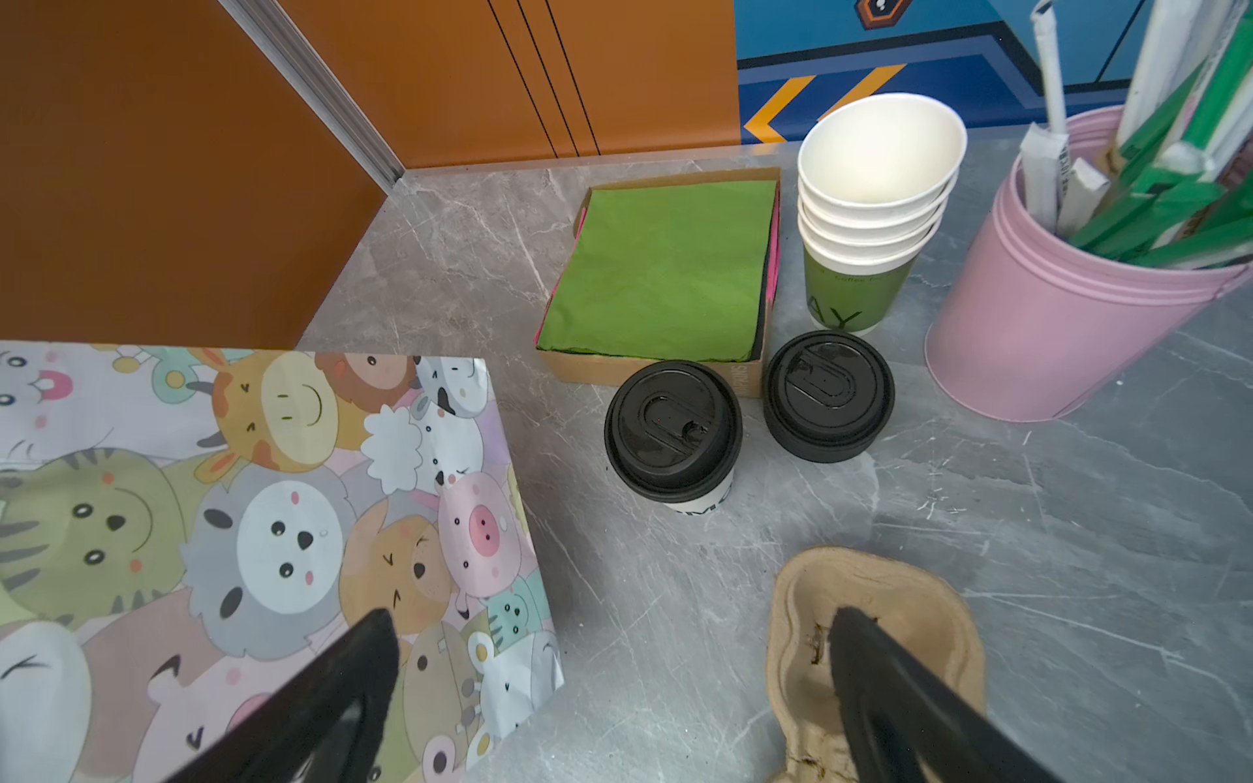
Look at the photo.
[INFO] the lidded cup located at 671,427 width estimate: 9 centimeters
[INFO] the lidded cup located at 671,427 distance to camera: 27 centimeters
